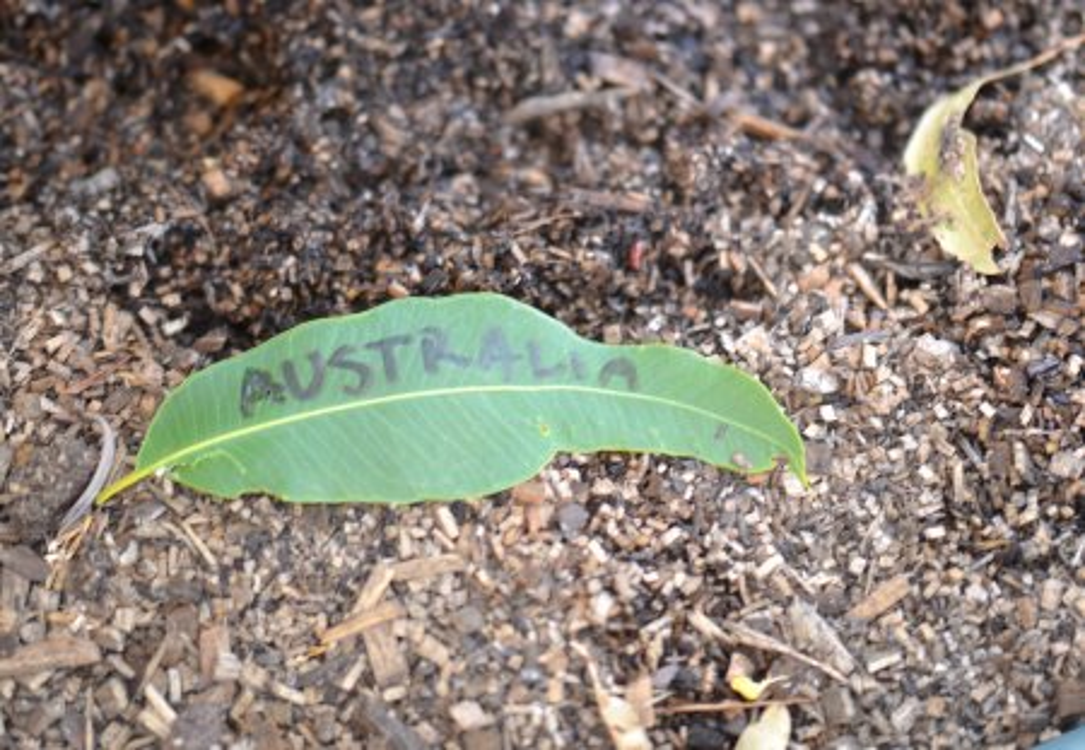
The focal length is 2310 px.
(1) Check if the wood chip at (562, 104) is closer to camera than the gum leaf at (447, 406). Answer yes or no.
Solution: No.
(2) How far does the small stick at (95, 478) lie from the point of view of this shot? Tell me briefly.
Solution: Approximately 0.428 m.
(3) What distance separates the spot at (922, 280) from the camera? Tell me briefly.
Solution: Approximately 0.463 m.
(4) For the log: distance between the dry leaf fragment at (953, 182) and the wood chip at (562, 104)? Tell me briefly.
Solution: Looks like 0.086 m.
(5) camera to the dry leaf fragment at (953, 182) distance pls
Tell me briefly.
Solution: Close to 0.468 m.
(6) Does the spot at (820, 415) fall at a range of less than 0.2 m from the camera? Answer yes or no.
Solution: No.
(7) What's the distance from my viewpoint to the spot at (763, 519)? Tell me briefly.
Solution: Looks like 0.433 m.
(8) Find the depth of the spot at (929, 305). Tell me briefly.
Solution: Approximately 0.459 m.
